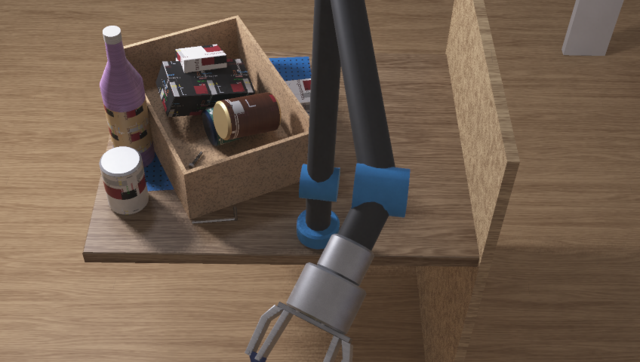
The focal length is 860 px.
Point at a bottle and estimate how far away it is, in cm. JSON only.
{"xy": [125, 99], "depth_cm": 152.3}
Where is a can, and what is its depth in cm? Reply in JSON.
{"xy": [247, 115], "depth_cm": 157.9}
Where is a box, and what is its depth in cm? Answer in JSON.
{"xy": [201, 87], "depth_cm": 167.4}
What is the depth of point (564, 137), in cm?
273.6
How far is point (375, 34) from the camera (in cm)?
307.1
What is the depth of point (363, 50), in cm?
106.9
